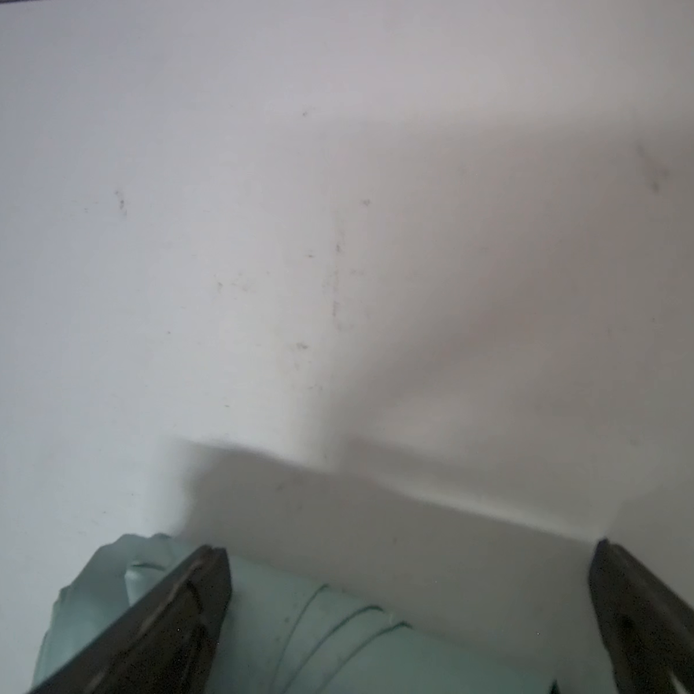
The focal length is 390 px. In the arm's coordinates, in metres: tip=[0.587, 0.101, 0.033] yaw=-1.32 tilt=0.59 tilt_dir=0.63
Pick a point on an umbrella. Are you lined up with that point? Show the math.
Umbrella: at (330, 637)
Spot straight below the gripper: (420, 538)
Offset right in the image ≈ -0.017 m
Offset up in the image ≈ -0.015 m
Image right, in the arm's axes = (cos(yaw), sin(yaw)) = (cos(-1.32), sin(-1.32)) = (0.248, -0.969)
Image up, in the arm's axes = (-sin(yaw), cos(yaw)) = (0.969, 0.248)
Move = offset right × image right + offset up × image up = -0.017 × (0.248, -0.969) + (-0.015) × (0.969, 0.248) = (-0.019, 0.013) m
Goal = tip + move = (0.587, 0.101) + (-0.019, 0.013) = (0.568, 0.114) m
Length of the move = √((-0.019)² + 0.013²) = 0.023 m
Lined up (within 0.02 m)? 0.023 ≥ 0.02, so no
